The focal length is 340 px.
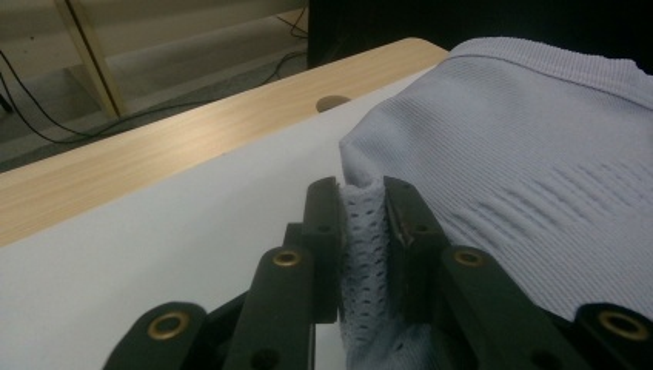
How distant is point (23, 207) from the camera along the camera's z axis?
256 mm

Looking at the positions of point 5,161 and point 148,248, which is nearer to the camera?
point 148,248

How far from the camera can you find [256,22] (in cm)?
195.5

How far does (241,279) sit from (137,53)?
1786mm

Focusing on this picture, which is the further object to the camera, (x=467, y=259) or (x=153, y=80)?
(x=153, y=80)

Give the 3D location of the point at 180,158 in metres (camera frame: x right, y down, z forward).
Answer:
(-0.135, -0.025, 0.308)

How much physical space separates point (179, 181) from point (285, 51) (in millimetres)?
1678

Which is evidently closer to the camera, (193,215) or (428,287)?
(428,287)

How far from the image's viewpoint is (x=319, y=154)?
11.66 inches

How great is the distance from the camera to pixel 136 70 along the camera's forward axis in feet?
4.975

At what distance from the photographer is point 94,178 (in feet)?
0.923

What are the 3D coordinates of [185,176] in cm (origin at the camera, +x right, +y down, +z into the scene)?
(-11.2, -0.7, 26.5)

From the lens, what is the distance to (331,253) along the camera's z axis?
78 millimetres

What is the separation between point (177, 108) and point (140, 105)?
14.7 cm

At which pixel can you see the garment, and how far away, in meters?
[362, 232], 0.094 meters

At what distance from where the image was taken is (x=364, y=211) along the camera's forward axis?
0.313 feet

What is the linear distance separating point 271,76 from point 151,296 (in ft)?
5.035

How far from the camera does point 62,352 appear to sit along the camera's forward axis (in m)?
0.175
